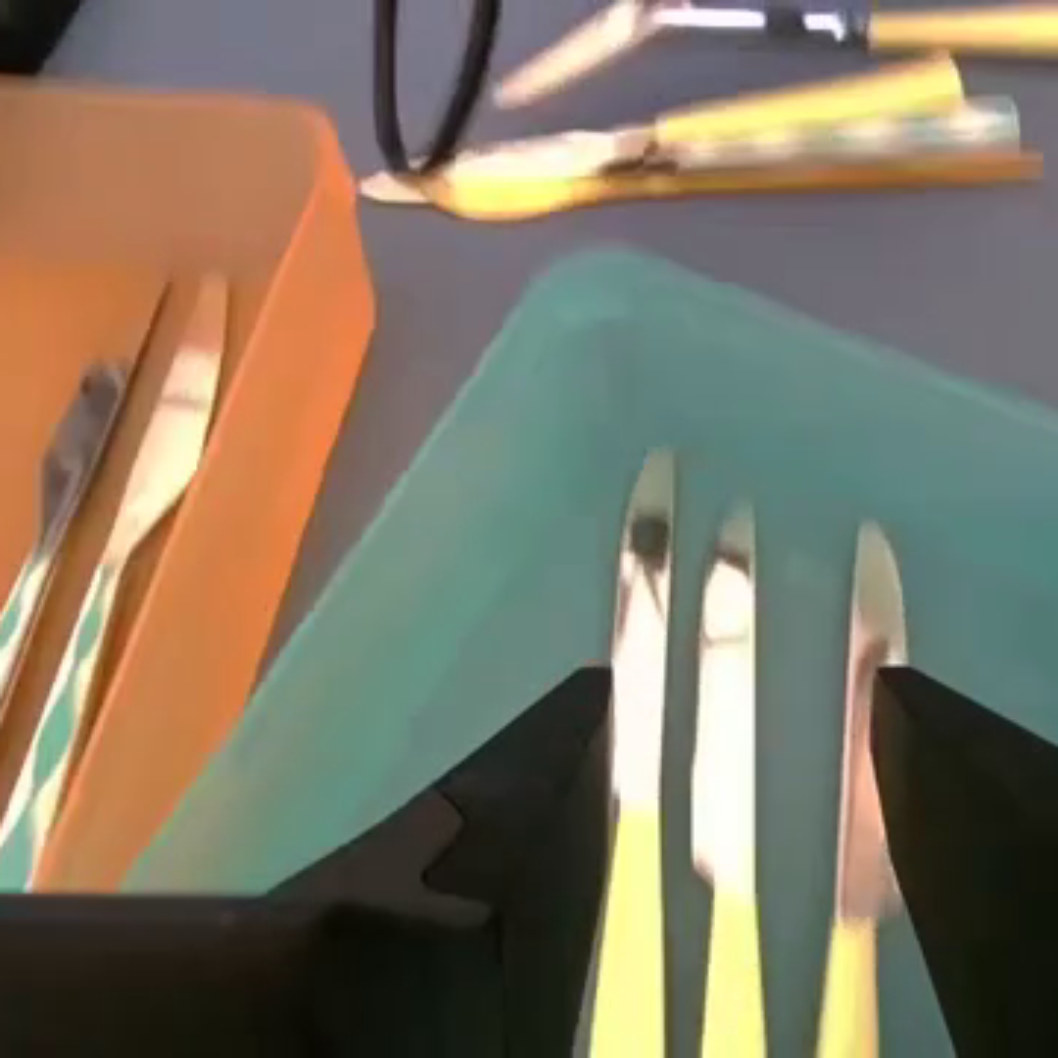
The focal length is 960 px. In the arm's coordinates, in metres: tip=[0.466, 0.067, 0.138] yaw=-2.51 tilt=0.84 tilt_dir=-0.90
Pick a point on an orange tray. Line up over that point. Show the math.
Orange tray: at (86, 192)
Where the gripper would land: (720, 882)
Error right in the picture ~ -0.198 m
Error up in the picture ~ 0.209 m
Picture right, in the arm's axes = (cos(yaw), sin(yaw)) = (cos(-2.51), sin(-2.51)) = (-0.807, -0.590)
Picture up, in the arm's axes = (-sin(yaw), cos(yaw)) = (0.590, -0.807)
Move = error right * picture right + error up * picture up = -0.198 * (-0.807, -0.590) + 0.209 * (0.590, -0.807) = (0.283, -0.052) m
Target = tip + move = (0.466, 0.067) + (0.283, -0.052) = (0.749, 0.015) m
Length of the move = sqrt(0.283**2 + (-0.052)**2) = 0.288 m
Lined up to begin with (within 0.02 m)? 0.288 >= 0.02, so no
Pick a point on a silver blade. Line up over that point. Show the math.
Silver blade: at (183, 407)
Where the gripper would land: (720, 882)
Error right in the picture ~ -0.163 m
Error up in the picture ~ 0.143 m
Picture right, in the arm's axes = (cos(yaw), sin(yaw)) = (cos(-2.51), sin(-2.51)) = (-0.807, -0.590)
Picture up, in the arm's axes = (-sin(yaw), cos(yaw)) = (0.590, -0.807)
Move = error right * picture right + error up * picture up = -0.163 * (-0.807, -0.590) + 0.143 * (0.590, -0.807) = (0.216, -0.019) m
Target = tip + move = (0.466, 0.067) + (0.216, -0.019) = (0.682, 0.048) m
Length of the move = sqrt(0.216**2 + (-0.019)**2) = 0.217 m
Lined up to begin with (within 0.02 m)? 0.217 >= 0.02, so no
